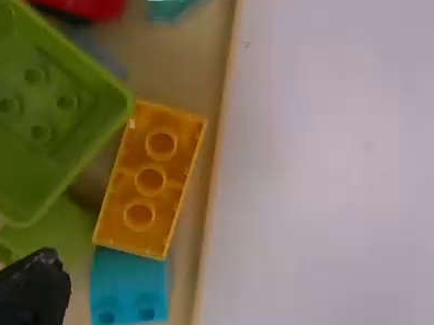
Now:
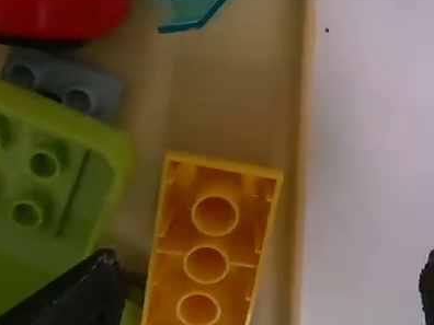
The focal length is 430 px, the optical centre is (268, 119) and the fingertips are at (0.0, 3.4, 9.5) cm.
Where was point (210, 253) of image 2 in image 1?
[153, 174]
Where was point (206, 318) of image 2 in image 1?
[144, 223]
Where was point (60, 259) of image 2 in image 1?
[50, 173]
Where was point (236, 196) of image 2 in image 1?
[176, 134]
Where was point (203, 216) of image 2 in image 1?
[152, 146]
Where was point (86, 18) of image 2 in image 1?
[97, 5]
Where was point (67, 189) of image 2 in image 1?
[70, 124]
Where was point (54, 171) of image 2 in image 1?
[70, 107]
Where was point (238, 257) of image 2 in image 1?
[172, 179]
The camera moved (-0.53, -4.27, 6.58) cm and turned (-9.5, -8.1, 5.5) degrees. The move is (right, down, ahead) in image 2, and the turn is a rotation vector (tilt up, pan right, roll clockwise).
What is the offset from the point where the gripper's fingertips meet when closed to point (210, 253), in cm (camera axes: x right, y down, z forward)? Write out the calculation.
Same point in image 1: (153, 174)
Lens distortion: small
With the camera's turn undone = (153, 174) rotated by (9.5, 8.1, -5.5) degrees = (219, 109)
Disparity in y = 109 - 253 = -144 px
Pixels from centre = 109 - 119 = -10 px
Depth = (focal length · move down - pixels from centre · move ahead) / disparity = (430 · (-4.27) - (-10) · 6.58) / (-144) = (-1836.1 - (-65.8)) / (-144) = -1770.3 / (-144) = 12.3 cm
Right of the camera = (x - centre x) · depth / focal length = (210 - 268) · 12.3 / 430 = -1.7 cm
Down from the camera = (y - centre y) · depth / focal length = (253 - 119) · 12.3 / 430 = 3.8 cm
Offset = (right, down, depth) - fingertips = (-1.7, 3.8, 12.3) - (0.0, 3.4, 9.5) = (-1.7, 0.4, 2.8) cm
Between the fingers? no
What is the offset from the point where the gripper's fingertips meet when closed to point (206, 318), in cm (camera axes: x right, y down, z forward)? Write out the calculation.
Same point in image 1: (144, 223)
Lens distortion: small
With the camera's turn undone = (144, 223) rotated by (9.5, 8.1, -5.5) degrees = (217, 156)
Disparity in y = 156 - 318 = -162 px
Pixels from centre = 156 - 119 = 37 px
Depth = (focal length · move down - pixels from centre · move ahead) / disparity = (430 · (-4.27) - 37 · 6.58) / (-162) = (-1836.1 - 243.46) / (-162) = -2079.56 / (-162) = 12.8 cm
Right of the camera = (x - centre x) · depth / focal length = (206 - 268) · 12.8 / 430 = -1.8 cm
Down from the camera = (y - centre y) · depth / focal length = (318 - 119) · 12.8 / 430 = 5.9 cm
Offset = (right, down, depth) - fingertips = (-1.8, 5.9, 12.8) - (0.0, 3.4, 9.5) = (-1.8, 2.5, 3.3) cm
Between the fingers? no
